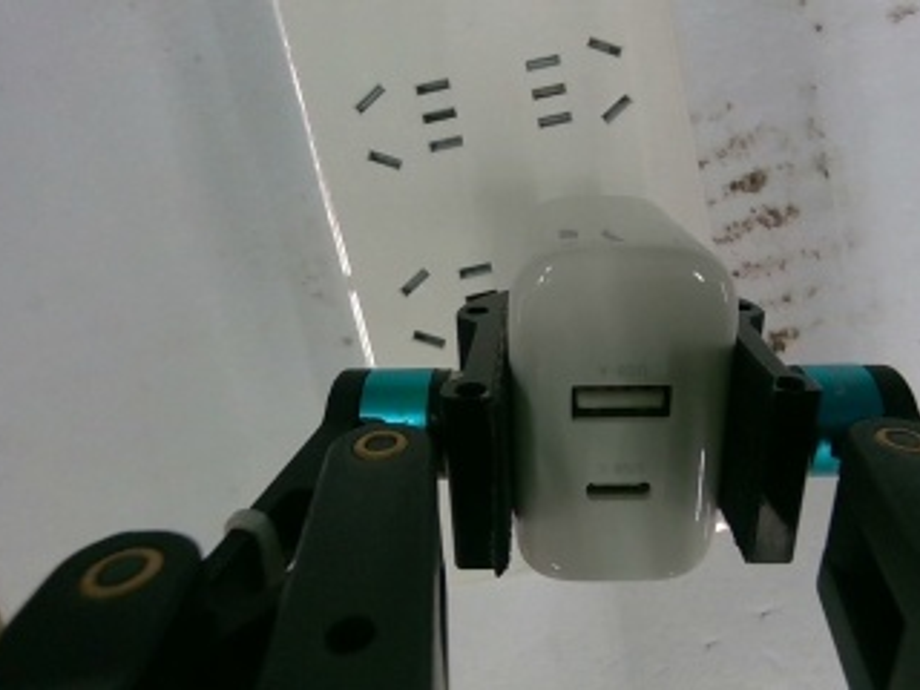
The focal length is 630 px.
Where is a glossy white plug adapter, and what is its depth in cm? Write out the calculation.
Location: (622, 294)
Endpoints: (516, 388), (725, 388)
Apparent size = 725 - 516 = 209 px
Actual size ≈ 3.1 cm
Depth = focal length * actual size / apparent size = 630 * 3.1 / 209 = 9.3 cm
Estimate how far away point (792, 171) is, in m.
0.17
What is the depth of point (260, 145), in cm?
16.6
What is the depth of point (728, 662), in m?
0.19
